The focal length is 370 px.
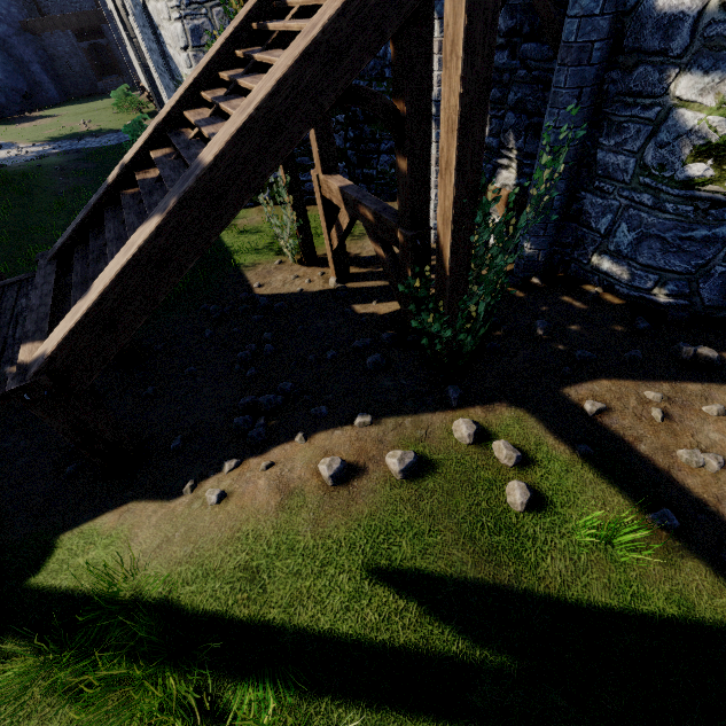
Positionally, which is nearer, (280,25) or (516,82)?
(280,25)

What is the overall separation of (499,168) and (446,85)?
16.7ft

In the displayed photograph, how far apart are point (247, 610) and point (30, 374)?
129 inches

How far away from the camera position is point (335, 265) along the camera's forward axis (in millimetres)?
8680

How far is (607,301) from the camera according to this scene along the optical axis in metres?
6.28

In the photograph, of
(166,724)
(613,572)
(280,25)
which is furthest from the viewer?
(280,25)

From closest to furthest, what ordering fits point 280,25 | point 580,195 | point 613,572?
point 613,572, point 280,25, point 580,195

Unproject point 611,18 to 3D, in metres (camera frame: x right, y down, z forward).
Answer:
(3.13, -4.32, 4.60)

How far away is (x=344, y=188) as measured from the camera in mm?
6551

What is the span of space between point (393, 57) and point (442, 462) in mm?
4489

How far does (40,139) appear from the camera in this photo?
83.8 feet

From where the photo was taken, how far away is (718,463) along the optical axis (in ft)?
13.0

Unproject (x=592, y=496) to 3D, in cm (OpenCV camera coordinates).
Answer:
(249, 145, 398)

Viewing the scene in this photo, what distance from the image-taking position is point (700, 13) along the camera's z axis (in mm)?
4124

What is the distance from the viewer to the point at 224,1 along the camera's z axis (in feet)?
20.4

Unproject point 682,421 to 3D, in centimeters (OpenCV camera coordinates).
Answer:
(389, 71, 444)

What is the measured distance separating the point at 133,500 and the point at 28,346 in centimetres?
217

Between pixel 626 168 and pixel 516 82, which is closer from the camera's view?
pixel 626 168

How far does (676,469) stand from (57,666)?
6194 mm

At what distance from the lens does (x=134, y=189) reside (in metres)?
5.64

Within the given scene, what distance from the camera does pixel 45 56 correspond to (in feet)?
114

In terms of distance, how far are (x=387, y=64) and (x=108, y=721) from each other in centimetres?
1427
